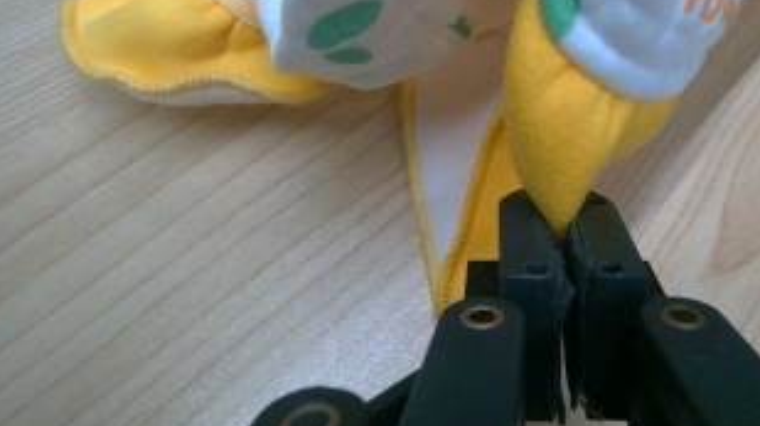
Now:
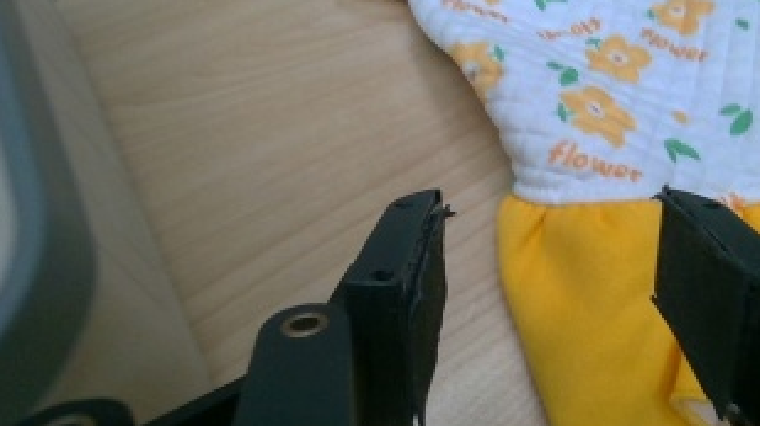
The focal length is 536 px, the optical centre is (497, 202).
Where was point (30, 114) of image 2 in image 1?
out of view
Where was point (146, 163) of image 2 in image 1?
out of view
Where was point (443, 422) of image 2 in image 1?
hidden
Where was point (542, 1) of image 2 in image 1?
out of view
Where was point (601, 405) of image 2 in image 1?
hidden
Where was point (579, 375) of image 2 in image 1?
hidden
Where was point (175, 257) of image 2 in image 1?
out of view
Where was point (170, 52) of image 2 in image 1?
out of view
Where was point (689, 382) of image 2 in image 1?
hidden
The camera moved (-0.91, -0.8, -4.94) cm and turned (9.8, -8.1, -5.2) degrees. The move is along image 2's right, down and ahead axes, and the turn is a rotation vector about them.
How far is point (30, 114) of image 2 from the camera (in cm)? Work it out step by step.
Match in image 1: out of view, so can't triangulate
Estimated depth ≈ 11.0 cm
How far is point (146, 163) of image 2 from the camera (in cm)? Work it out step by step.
Match in image 1: out of view, so can't triangulate
Estimated depth ≈ 21.0 cm
